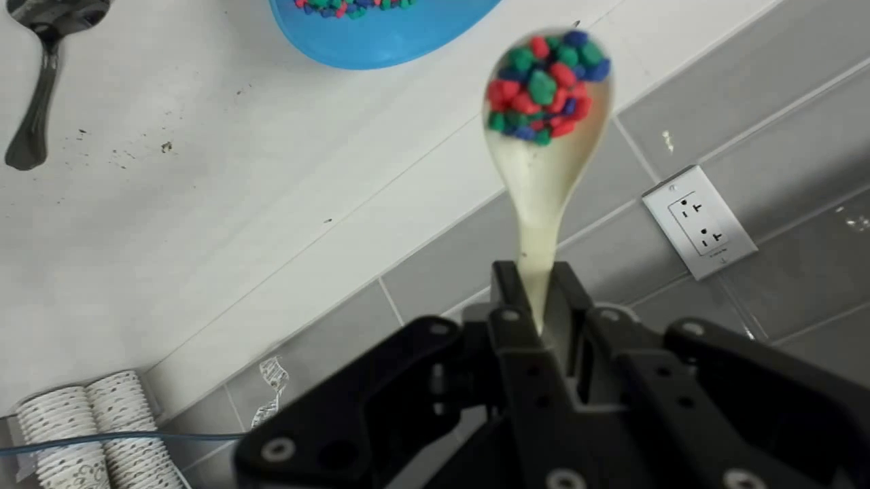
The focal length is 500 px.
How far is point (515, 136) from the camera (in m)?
0.147
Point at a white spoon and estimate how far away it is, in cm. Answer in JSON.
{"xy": [540, 183], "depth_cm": 15.0}
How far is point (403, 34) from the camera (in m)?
0.345
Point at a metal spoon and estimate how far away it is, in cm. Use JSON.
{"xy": [41, 98], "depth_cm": 30.5}
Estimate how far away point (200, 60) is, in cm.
34.6
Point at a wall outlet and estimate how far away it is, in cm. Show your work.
Position in the image: (700, 223)
Opposite edges: (668, 178), (727, 265)
Span in the image = √((727 − 668)² + (265 − 178)²) = 105 px
Actual span ≈ 11.3 cm
Distance from the camera = focal length × actual span / span in the image = 500 × 11.3 / 105 = 53.8 cm
